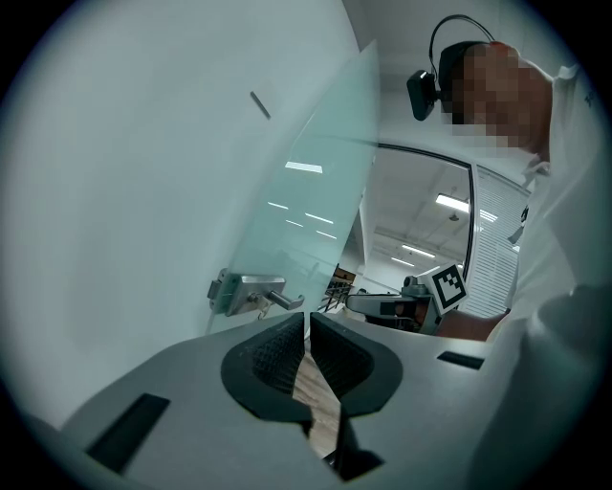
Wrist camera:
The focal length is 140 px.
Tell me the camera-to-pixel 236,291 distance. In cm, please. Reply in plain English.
Looks like 21.3 cm.
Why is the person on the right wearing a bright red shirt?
The shirt is white, not red.
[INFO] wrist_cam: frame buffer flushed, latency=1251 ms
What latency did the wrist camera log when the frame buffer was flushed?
The logged latency was 1251 ms.
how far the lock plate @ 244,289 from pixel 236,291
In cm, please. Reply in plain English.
Roughly 1.4 cm.
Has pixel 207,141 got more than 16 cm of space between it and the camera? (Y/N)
Y.
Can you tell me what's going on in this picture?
A fisheye view past black gripper fingers shows a glass door with a metal lever handle and a person in white wearing a head-mounted device and holding equipment with a square black-and-white marker.
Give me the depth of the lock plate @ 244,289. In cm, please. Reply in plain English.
Roughly 22.5 cm from the viewpoint.
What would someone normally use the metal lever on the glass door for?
Opening the door.
